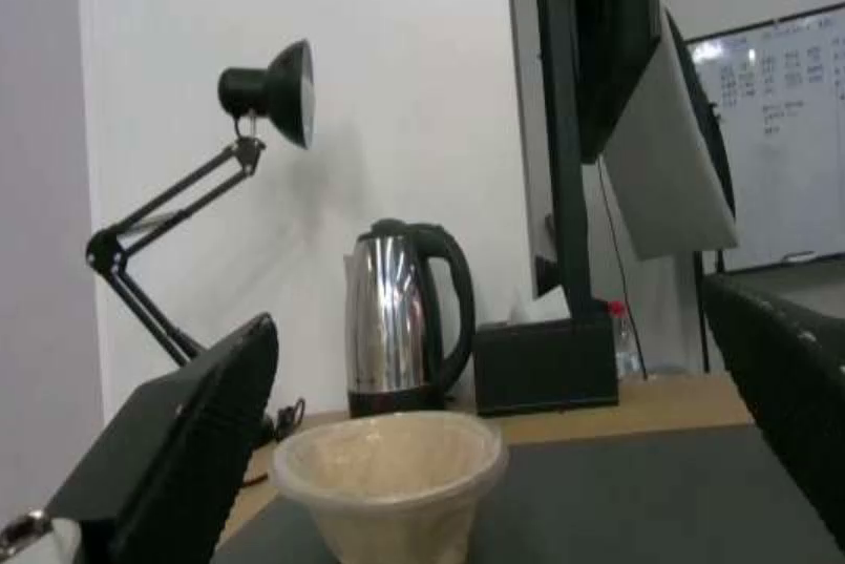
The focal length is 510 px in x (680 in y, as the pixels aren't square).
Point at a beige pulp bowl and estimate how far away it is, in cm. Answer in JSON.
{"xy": [392, 500], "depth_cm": 27.0}
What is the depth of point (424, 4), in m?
0.91
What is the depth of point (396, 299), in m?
0.76
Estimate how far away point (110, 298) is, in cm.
101.9
